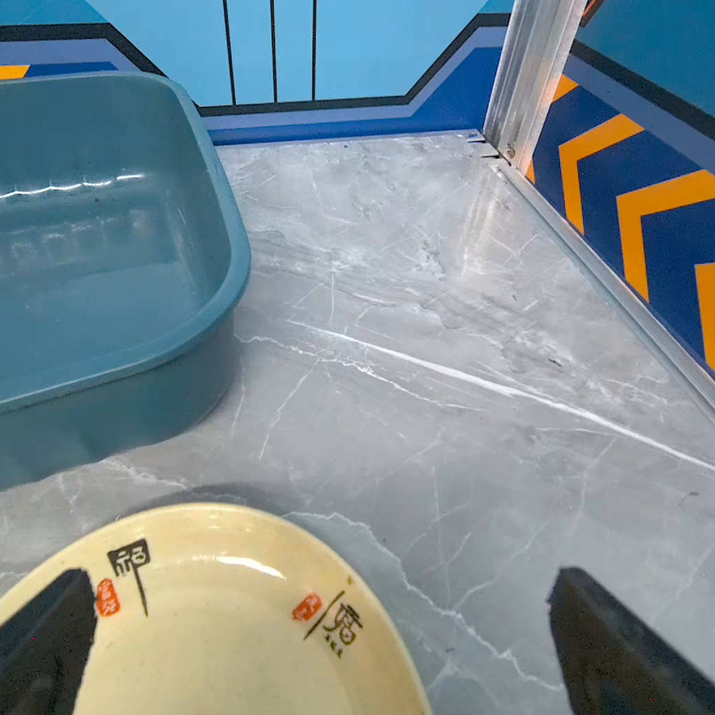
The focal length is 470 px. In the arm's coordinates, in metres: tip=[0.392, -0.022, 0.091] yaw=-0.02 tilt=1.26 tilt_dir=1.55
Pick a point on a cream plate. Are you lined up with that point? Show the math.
Cream plate: at (246, 648)
Where the gripper would land if it went straight down: (310, 679)
Error right in the picture ≈ -0.021 m
Error up in the picture ≈ 0.009 m
Picture right, in the arm's axes = (cos(yaw), sin(yaw)) = (cos(-0.02), sin(-0.02)) = (1.000, -0.020)
Picture up, in the arm's axes = (-sin(yaw), cos(yaw)) = (0.020, 1.000)
Move = error right × picture right + error up × picture up = -0.021 × (1.000, -0.020) + 0.009 × (0.020, 1.000) = (-0.021, 0.009) m
Target = tip + move = (0.392, -0.022) + (-0.021, 0.009) = (0.371, -0.013) m
Length of the move = √((-0.021)² + 0.009²) = 0.023 m
Lined up (within 0.02 m)? 0.023 ≥ 0.02, so no
